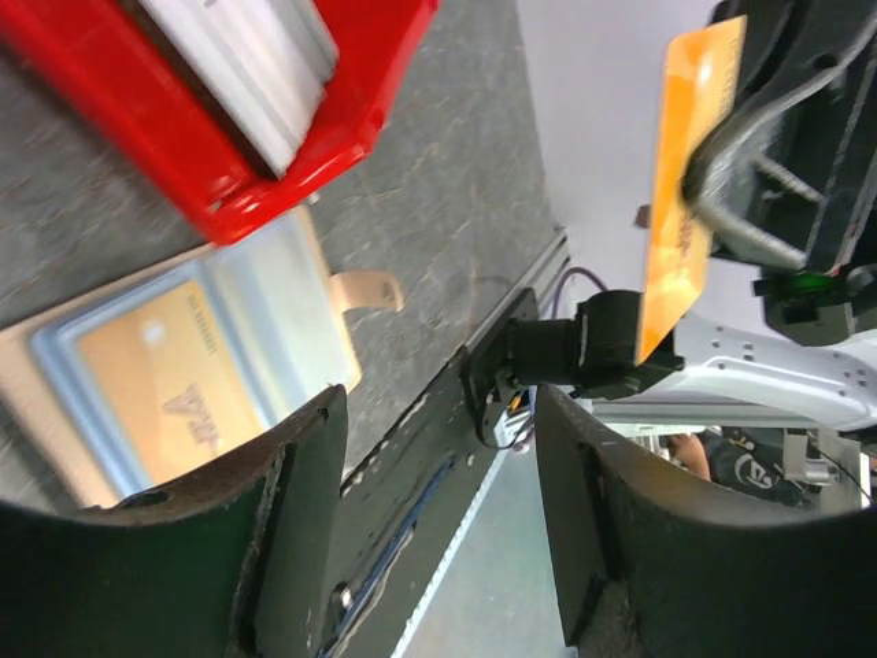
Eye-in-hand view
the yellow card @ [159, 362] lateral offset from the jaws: 101 mm left
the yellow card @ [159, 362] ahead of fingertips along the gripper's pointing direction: 34 mm
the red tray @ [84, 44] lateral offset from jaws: 101 mm left
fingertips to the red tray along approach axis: 79 mm
